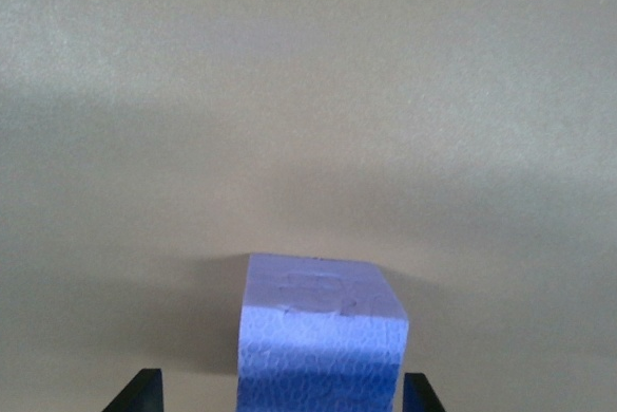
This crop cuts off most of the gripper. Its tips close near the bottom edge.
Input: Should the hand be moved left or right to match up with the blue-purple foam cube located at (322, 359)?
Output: The blue-purple foam cube located at (322, 359)? right.
